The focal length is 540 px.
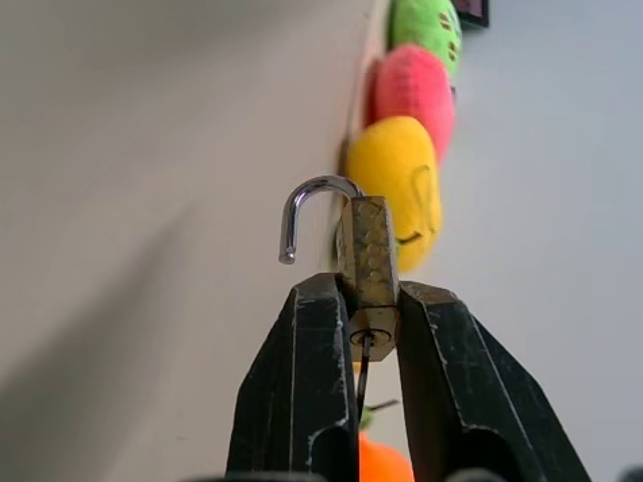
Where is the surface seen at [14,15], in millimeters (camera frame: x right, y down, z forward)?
(-56, -41, 99)

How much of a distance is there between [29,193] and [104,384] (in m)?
0.047

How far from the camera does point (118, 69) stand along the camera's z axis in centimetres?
12.6

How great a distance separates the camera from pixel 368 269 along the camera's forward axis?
0.107 meters

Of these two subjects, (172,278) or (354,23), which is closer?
(172,278)

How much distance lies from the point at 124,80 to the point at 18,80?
0.101ft

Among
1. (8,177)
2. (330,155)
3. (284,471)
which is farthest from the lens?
(330,155)

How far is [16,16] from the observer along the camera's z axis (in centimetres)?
10.0

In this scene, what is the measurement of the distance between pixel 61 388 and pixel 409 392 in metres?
0.073

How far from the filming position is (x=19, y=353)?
0.101 meters

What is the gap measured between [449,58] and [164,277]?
34.1 cm

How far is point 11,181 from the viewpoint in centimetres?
9.9

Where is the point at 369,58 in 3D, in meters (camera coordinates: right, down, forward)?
(0.033, -0.123, 0.365)

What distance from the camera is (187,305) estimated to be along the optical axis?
15.4 cm

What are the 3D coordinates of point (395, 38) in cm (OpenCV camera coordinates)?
(5.6, -15.3, 40.9)

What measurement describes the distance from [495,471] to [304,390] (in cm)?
2.6

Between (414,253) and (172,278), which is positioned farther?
(414,253)

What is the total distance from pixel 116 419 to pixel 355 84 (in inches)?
10.37

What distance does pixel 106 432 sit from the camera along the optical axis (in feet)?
0.405

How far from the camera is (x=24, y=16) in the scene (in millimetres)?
101

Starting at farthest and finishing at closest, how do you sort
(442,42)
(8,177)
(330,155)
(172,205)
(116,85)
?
1. (442,42)
2. (330,155)
3. (172,205)
4. (116,85)
5. (8,177)

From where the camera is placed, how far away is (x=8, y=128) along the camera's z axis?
98 mm
